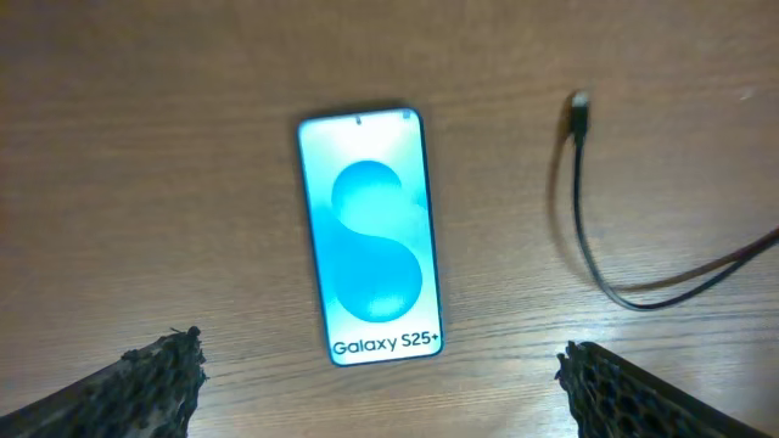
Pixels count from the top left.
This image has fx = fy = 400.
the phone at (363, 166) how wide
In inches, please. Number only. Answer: 2.9
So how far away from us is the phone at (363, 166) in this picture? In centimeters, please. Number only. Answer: 23.9
